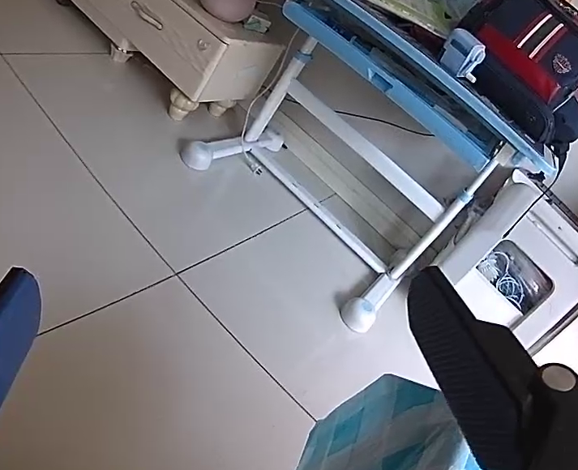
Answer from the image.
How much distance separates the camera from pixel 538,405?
Approx. 8 centimetres
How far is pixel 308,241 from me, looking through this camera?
Approx. 133 centimetres
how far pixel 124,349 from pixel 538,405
Approx. 79 centimetres
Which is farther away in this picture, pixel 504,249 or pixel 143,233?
Pixel 504,249
